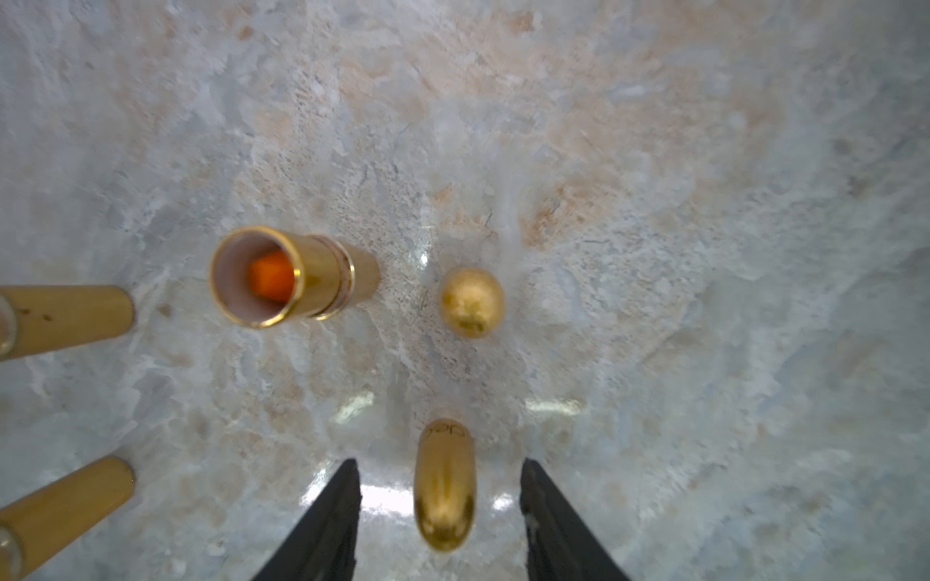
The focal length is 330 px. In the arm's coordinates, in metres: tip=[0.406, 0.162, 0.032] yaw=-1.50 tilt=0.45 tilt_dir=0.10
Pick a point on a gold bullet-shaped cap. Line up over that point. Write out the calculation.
Gold bullet-shaped cap: at (443, 482)
Where the gripper would land: (446, 476)
Gap right in the image: about -0.001 m
Gap up in the image: about 0.005 m
Image right, in the arm's axes = (cos(yaw), sin(yaw)) = (cos(-1.50), sin(-1.50)) = (0.071, -0.997)
Image up, in the arm's axes = (-sin(yaw), cos(yaw)) = (0.997, 0.071)
Move = gap right * image right + gap up * image up = -0.001 * (0.071, -0.997) + 0.005 * (0.997, 0.071) = (0.005, 0.001) m
Goal = tip + move = (0.406, 0.162) + (0.005, 0.001) = (0.411, 0.163) m
Distance to move = sqrt(0.005^2 + 0.001^2) = 0.005 m
Lined up before moving (within 0.02 m)? 0.005 < 0.02, so yes
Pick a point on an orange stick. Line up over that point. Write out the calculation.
Orange stick: at (281, 276)
Where the gripper would land: (446, 476)
Gap right in the image: about -0.029 m
Gap up in the image: about 0.053 m
Image right, in the arm's axes = (cos(yaw), sin(yaw)) = (cos(-1.50), sin(-1.50)) = (0.071, -0.997)
Image up, in the arm's axes = (-sin(yaw), cos(yaw)) = (0.997, 0.071)
Move = gap right * image right + gap up * image up = -0.029 * (0.071, -0.997) + 0.053 * (0.997, 0.071) = (0.051, 0.033) m
Goal = tip + move = (0.406, 0.162) + (0.051, 0.033) = (0.457, 0.195) m
Distance to move = sqrt(0.051^2 + 0.033^2) = 0.061 m
Lined up before moving (within 0.02 m)? 0.061 >= 0.02, so no
